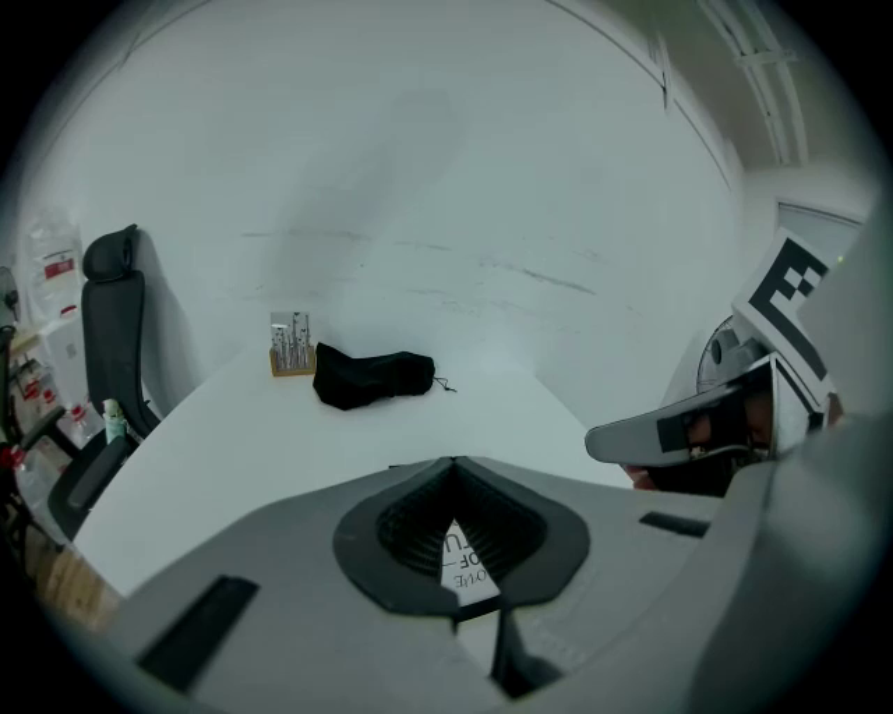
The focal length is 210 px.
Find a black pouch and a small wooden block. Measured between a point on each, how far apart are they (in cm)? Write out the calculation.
Black pouch: pixel (370, 375), depth: about 43.7 cm
Small wooden block: pixel (289, 364), depth: about 42.9 cm
Difference in the image plane: about 20.8 cm
Depth difference = 43.7 - 42.9 = 0.8 cm
Straight-line distance = sqrt(difference in the image plane^2 + depth difference^2) = sqrt(20.8^2 + 0.8^2) = 20.8 cm
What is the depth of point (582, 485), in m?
0.07
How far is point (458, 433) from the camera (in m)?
0.39
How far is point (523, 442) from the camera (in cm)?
38.8
